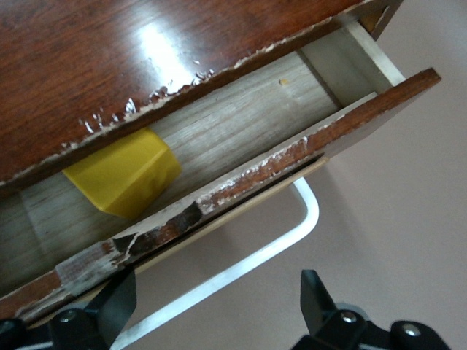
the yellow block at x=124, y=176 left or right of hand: Left
